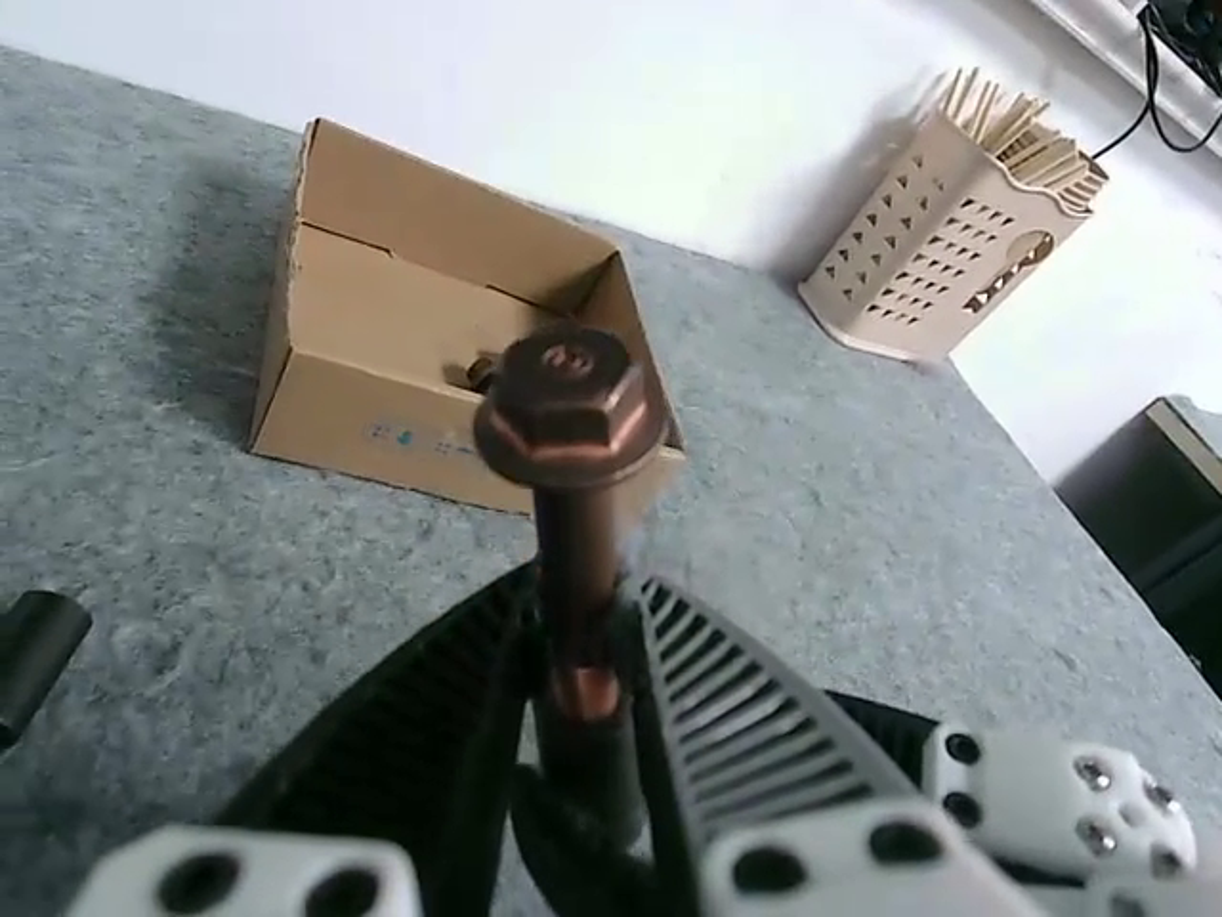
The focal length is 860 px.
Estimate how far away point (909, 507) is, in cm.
51.0
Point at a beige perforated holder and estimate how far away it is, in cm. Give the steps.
Position in the image: (955, 237)
Endpoints: (869, 350), (1005, 170)
Apparent size = √((1005 − 869)² + (350 − 170)²) = 226 px
True size ≈ 15.0 cm
Distance = focal length × true size ÷ apparent size = 860 × 15.0 ÷ 226 = 57.1 cm
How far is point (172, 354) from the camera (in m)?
0.30
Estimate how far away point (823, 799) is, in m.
0.09
